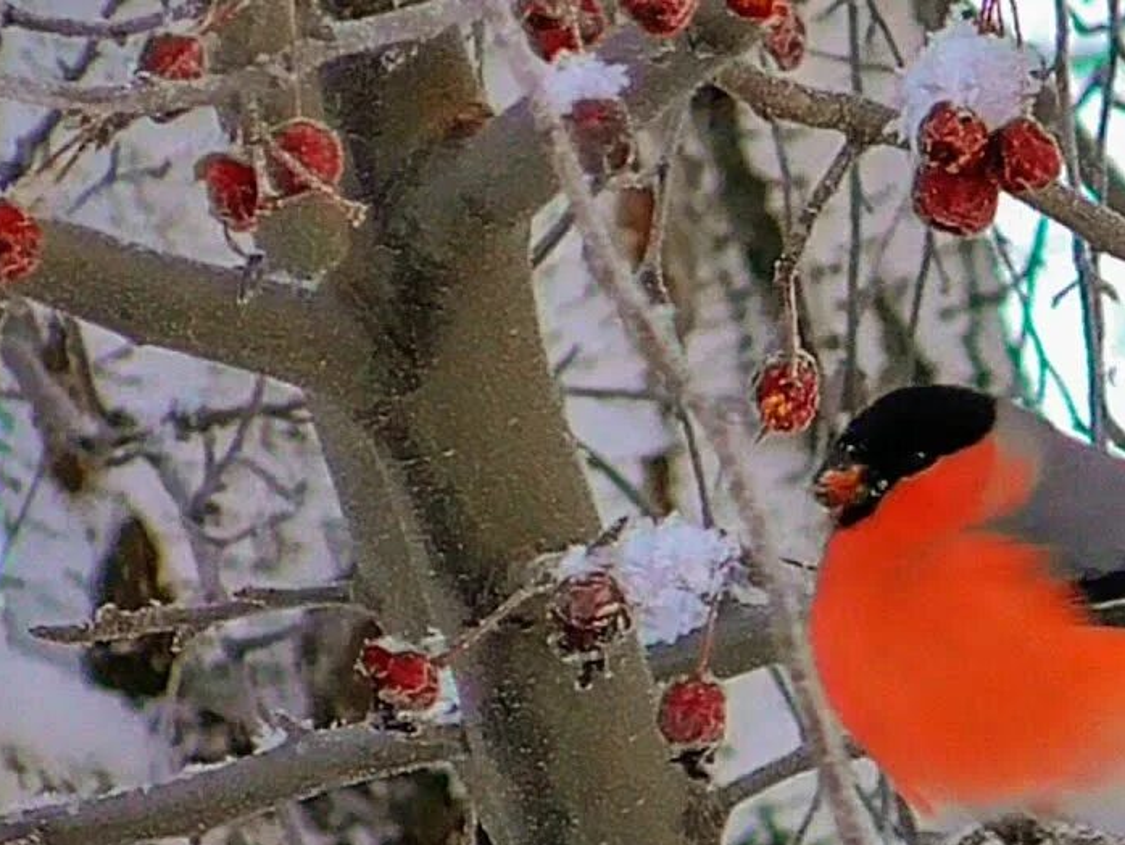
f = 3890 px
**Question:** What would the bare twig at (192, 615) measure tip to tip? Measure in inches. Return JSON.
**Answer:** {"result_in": 2.7}

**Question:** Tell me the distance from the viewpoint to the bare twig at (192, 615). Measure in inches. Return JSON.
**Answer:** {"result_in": 32.4}

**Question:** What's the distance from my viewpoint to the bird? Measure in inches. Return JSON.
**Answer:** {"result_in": 34.8}

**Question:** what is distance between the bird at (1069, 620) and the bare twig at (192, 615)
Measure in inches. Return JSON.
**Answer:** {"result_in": 7.7}

